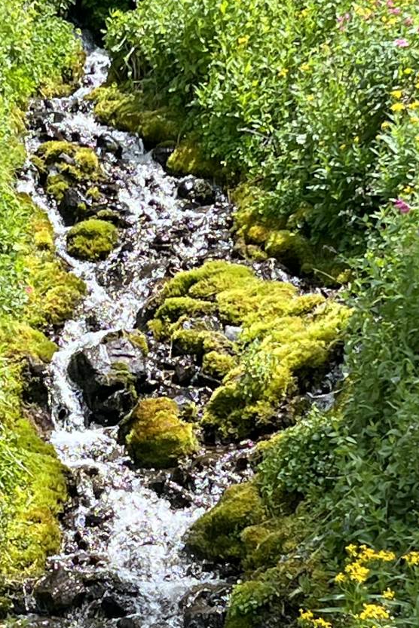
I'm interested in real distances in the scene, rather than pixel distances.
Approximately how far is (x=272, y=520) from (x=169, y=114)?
5519 millimetres

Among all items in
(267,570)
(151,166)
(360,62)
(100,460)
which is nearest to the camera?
(267,570)

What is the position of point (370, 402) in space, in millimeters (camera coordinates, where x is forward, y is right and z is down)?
(6430, 911, 509)

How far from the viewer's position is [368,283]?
7638mm

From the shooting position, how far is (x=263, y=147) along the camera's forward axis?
9.80m

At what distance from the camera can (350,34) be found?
31.2ft

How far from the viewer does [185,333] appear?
8.28 m

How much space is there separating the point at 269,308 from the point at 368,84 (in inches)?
77.4

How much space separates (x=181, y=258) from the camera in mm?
9336

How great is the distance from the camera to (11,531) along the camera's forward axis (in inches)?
265

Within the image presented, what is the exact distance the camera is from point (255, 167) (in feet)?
31.8

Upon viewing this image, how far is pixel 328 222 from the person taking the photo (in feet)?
28.6

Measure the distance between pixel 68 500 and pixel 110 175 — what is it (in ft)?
13.4

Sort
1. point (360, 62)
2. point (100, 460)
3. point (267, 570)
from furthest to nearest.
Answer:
point (360, 62) → point (100, 460) → point (267, 570)

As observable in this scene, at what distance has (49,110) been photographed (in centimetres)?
1138

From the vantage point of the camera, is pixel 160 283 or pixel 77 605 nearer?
pixel 77 605

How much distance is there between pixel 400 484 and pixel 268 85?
5203 mm

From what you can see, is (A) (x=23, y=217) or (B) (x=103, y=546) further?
(A) (x=23, y=217)

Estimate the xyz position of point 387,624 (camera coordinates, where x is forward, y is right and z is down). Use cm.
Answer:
(460, 74, 128)

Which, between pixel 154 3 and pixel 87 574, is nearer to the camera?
pixel 87 574

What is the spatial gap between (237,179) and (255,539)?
4233 millimetres

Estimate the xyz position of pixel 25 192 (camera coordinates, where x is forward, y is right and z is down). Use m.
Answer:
(9.99, -1.64, -1.08)

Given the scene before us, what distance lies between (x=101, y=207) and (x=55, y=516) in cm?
370
